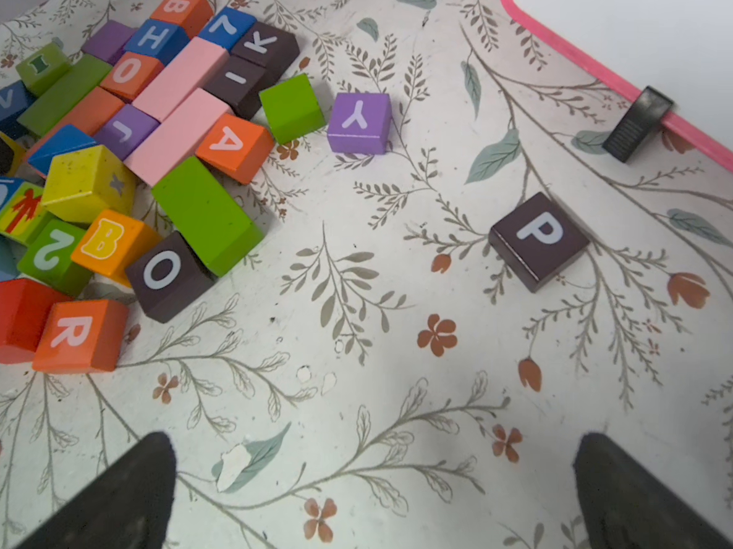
Should someone push the green block at x=215, y=224 rightward, as the camera sees it, to bring it within the gripper's reach? Answer: yes
Is a small rightward camera yaw a good way to centre the pink bar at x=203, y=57? Answer: no
In photo terms, if a rope tied to the pink bar is pulled leftwards, does the pink bar move toward the centre or away from the centre? Answer: away from the centre
Should a stitched panorama frame go on the right or left edge to reveal more space on the side of the gripper opposite the green block at x=215, y=224? Answer: right
